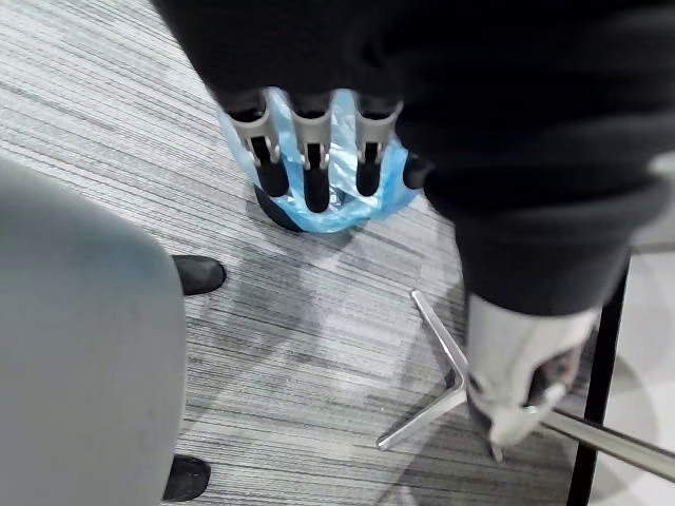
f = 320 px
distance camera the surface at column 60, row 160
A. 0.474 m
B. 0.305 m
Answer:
A. 0.474 m
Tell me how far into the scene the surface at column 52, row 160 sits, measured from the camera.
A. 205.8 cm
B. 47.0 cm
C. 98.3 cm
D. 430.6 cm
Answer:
B. 47.0 cm
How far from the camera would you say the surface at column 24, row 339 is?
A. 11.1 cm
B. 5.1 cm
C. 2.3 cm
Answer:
A. 11.1 cm
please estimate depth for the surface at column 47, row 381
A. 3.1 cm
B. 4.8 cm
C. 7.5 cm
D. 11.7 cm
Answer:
D. 11.7 cm
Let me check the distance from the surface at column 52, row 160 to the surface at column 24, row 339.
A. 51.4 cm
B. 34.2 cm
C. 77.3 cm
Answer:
A. 51.4 cm
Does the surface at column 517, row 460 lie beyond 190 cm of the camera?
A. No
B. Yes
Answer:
A. No
